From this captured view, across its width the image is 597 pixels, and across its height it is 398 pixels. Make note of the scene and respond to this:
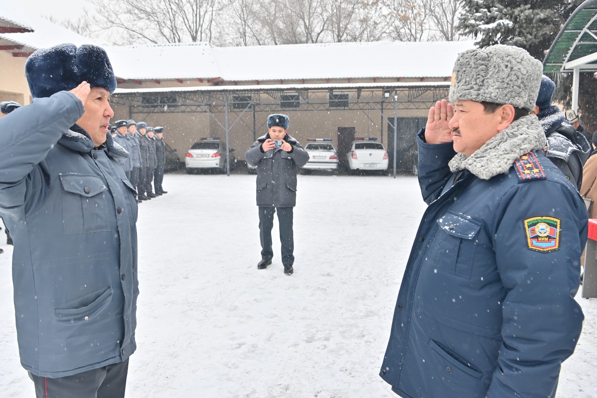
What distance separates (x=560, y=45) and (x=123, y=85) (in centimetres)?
2030

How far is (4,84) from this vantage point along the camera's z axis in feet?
45.1

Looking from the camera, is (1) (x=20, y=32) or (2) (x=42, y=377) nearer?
(2) (x=42, y=377)

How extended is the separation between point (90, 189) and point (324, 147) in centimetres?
1661

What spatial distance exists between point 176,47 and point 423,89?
13.1 meters

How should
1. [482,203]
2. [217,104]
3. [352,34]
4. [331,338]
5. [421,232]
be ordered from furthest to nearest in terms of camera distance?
[352,34] → [217,104] → [331,338] → [421,232] → [482,203]

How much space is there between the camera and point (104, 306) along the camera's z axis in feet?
5.44

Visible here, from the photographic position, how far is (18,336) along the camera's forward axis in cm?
160

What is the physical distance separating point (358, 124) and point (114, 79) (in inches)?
856

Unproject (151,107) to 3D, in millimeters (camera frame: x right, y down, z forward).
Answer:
(-7988, -4977, 23251)

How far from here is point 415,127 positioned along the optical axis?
2228 centimetres

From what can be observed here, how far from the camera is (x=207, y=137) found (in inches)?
892

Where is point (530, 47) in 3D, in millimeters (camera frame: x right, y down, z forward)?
(7372, -4796, 13830)

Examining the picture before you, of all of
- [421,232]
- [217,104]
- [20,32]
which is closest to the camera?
[421,232]

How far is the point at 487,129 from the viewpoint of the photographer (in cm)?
153

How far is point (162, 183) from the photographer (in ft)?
51.0

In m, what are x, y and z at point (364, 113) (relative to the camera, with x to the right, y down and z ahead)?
(3.43, -4.40, 22.33)

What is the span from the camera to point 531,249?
127cm

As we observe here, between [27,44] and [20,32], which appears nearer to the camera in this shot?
[20,32]

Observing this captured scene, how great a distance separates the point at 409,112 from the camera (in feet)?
74.2

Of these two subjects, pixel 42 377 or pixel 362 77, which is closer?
pixel 42 377

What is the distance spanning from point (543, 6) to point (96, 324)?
16.9 m

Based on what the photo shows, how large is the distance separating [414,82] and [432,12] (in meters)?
17.8
